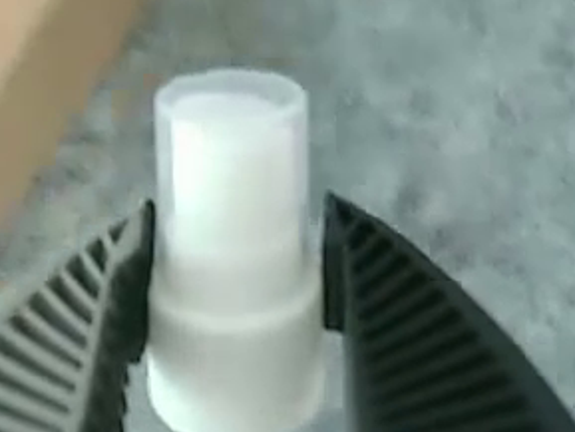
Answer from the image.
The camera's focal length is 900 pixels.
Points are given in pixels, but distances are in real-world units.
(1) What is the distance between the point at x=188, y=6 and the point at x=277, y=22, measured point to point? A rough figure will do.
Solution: 3 cm
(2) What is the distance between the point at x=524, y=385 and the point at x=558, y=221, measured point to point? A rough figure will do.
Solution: 15 cm
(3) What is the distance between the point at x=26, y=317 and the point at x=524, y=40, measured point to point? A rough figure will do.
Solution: 17 cm
